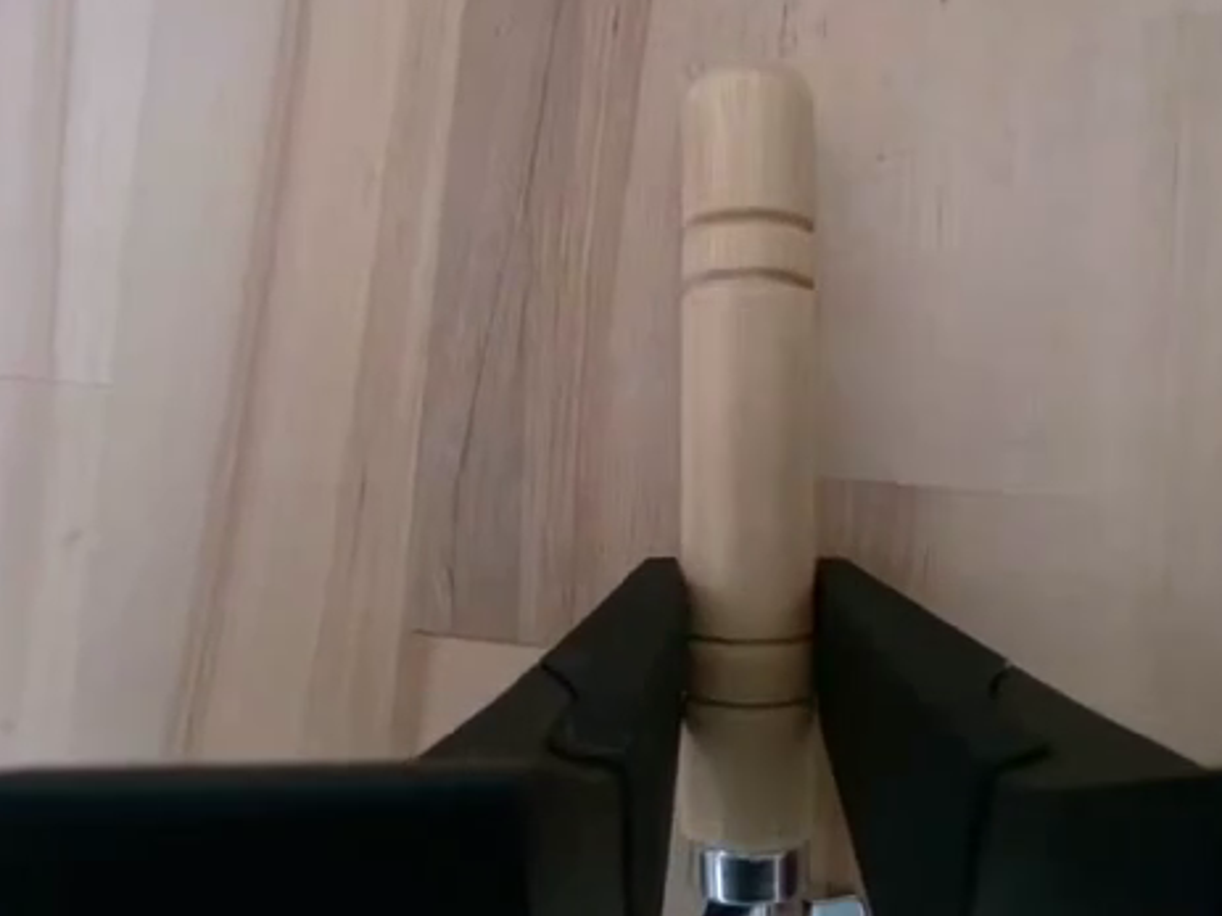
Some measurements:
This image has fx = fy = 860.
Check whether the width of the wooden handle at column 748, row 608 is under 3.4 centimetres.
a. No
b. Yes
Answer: b
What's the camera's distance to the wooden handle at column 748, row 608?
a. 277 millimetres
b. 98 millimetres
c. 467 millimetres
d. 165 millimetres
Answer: b
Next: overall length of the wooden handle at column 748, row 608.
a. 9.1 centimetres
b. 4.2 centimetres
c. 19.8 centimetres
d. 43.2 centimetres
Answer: a
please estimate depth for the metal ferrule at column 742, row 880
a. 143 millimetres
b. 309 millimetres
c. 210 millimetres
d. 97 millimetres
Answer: d
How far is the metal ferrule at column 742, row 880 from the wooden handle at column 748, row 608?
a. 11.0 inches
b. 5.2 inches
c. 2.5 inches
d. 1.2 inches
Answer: d
